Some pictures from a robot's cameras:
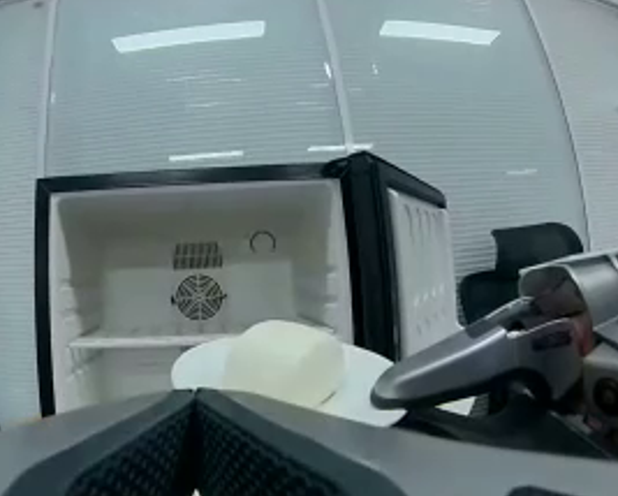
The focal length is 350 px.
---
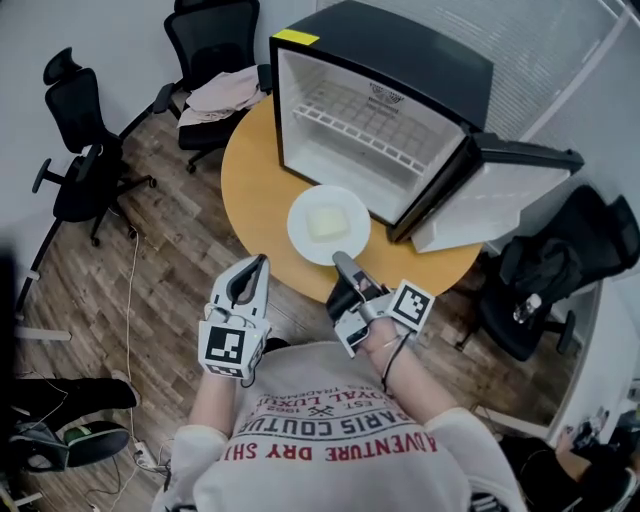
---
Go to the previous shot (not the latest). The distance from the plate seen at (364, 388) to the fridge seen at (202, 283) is 41 centimeters.
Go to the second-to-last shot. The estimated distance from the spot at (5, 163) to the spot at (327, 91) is 116 centimeters.
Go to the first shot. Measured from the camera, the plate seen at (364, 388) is 20 centimeters away.
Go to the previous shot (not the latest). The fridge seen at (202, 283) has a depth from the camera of 56 centimeters.
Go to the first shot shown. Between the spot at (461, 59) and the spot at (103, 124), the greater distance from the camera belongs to the spot at (461, 59).
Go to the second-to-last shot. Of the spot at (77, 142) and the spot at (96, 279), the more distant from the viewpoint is the spot at (77, 142).
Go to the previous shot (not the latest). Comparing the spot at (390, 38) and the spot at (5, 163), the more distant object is the spot at (390, 38).
